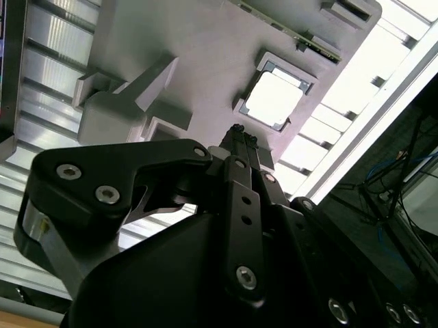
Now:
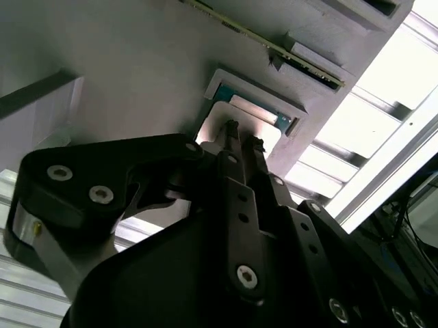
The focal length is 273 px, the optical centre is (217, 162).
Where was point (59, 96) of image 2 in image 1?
[169, 67]
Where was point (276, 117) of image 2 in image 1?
[299, 82]
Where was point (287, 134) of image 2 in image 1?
[306, 94]
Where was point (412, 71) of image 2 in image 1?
[384, 54]
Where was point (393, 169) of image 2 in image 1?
[375, 121]
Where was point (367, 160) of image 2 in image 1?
[357, 115]
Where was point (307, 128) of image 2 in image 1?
[319, 91]
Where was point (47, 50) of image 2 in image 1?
[159, 40]
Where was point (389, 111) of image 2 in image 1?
[372, 82]
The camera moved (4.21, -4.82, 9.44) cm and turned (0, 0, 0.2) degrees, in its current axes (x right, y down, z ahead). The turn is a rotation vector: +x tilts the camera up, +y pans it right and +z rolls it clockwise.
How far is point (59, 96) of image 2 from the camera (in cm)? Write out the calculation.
Match in image 1: (169, 67)
Lens distortion: small
With the camera's turn undone = (169, 67) rotated by (0, 0, -0.2) degrees = (169, 67)
Shift in x = 169 - 59 = 110 px
Pixels from centre = 169 - 217 = -48 px
Depth = (focal length * move right - pixels from centre * move ahead) / shift = (273 * 4.21 - (-48) * 9.44) / 110 = (1149.33 - (-453.12)) / 110 = 1602.45 / 110 = 14.6 cm
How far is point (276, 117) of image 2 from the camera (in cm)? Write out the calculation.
Match in image 1: (299, 82)
Lens distortion: small
With the camera's turn undone = (299, 82) rotated by (0, 0, -0.2) degrees = (299, 82)
Shift in y = 82 - 117 = -35 px
Pixels from centre = 82 - 162 = -80 px
Depth = (focal length * move down - pixels from centre * move ahead) / shift = (273 * (-4.82) - (-80) * 9.44) / (-35) = (-1315.86 - (-755.2)) / (-35) = -560.66 / (-35) = 16.0 cm
